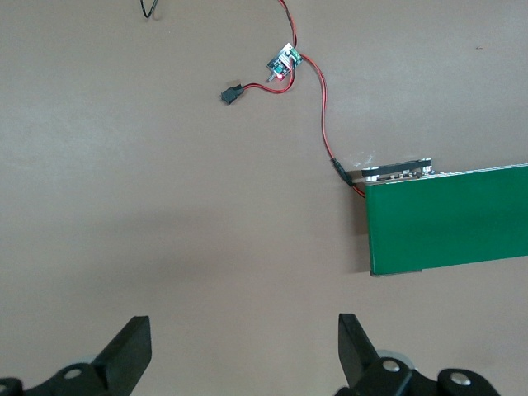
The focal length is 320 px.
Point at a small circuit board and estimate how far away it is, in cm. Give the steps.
Location: (289, 58)
Edge pixels: (268, 79), (296, 51)
Apparent span = √((296 - 268)² + (79 - 51)²) = 40 px
Physical span ≈ 6.3 cm
Depth = focal length · physical span / apparent span = 320 · 6.3 / 40 = 50.4 cm
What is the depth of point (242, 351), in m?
0.621
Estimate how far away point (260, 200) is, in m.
0.571
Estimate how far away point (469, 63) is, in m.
0.531
